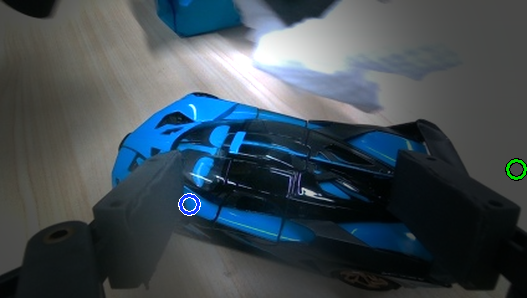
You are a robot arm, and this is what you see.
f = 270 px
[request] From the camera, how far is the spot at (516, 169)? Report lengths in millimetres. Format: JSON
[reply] {"answer_mm": 141}
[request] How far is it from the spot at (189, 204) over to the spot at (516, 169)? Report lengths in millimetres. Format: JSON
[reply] {"answer_mm": 165}
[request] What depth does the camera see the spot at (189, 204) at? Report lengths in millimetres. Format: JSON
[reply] {"answer_mm": 106}
